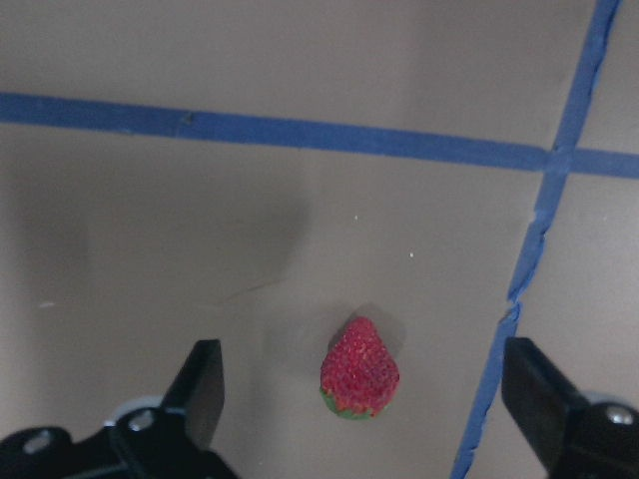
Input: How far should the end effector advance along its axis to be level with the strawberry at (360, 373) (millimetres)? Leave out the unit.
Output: 16
